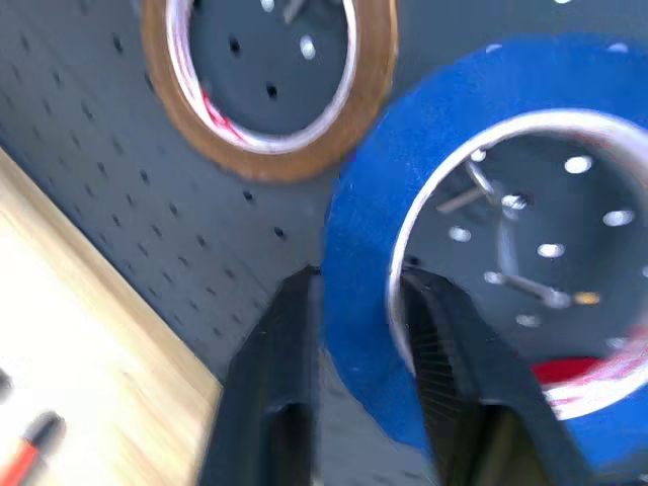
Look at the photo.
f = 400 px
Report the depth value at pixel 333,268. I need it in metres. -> approximately 0.102m
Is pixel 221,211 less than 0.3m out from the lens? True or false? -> true
